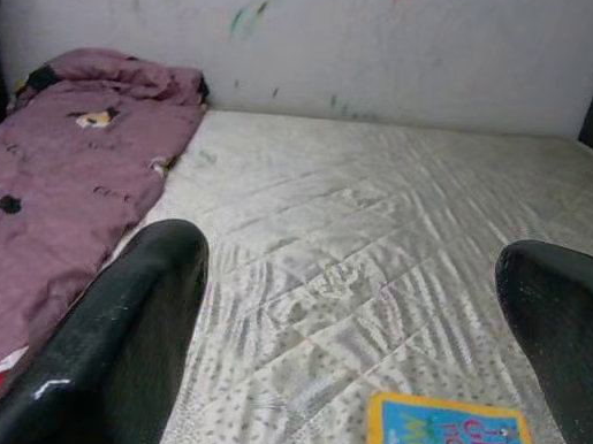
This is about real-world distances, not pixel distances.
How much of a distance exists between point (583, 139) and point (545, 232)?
0.703 m

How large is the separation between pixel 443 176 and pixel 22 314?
0.889 meters

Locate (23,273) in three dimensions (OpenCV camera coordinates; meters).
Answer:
(-0.363, 0.069, 0.652)

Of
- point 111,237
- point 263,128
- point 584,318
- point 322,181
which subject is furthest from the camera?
point 263,128

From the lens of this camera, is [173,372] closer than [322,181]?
Yes

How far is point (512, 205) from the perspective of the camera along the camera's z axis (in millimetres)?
1009

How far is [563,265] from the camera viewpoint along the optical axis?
0.260 ft

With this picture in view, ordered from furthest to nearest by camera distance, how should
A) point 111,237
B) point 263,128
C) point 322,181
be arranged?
point 263,128 → point 322,181 → point 111,237

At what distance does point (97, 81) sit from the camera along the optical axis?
1303 millimetres

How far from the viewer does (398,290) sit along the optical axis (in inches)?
28.11

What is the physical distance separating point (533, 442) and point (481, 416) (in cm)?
5.8

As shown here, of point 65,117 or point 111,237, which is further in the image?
point 65,117

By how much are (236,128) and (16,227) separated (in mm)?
638

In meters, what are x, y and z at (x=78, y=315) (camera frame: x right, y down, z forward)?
(-0.030, 0.013, 0.066)

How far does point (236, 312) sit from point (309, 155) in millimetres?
590

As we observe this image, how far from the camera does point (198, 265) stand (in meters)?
0.095

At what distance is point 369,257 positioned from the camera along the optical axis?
78.8 cm

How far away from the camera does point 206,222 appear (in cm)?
85.1

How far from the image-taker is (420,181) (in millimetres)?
1078

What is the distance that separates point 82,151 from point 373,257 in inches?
25.62

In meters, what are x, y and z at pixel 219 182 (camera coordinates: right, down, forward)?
(-0.159, -0.083, 0.992)

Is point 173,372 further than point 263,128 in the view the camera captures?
No

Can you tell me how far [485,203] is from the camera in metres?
1.008
